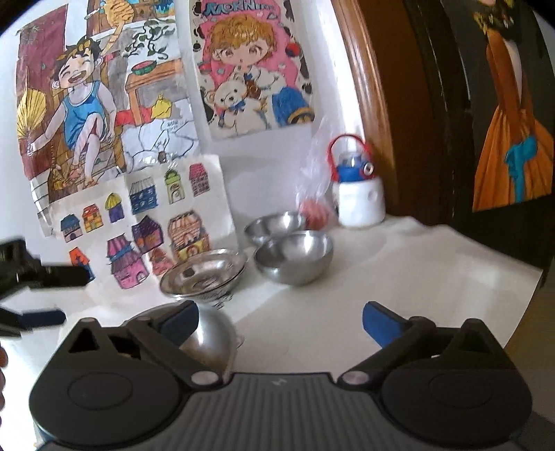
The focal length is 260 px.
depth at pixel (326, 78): 55.2 centimetres
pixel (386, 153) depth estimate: 53.5 centimetres
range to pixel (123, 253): 44.9 centimetres
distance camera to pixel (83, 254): 40.8 centimetres
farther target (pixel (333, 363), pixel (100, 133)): pixel (100, 133)
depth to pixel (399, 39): 44.5 centimetres
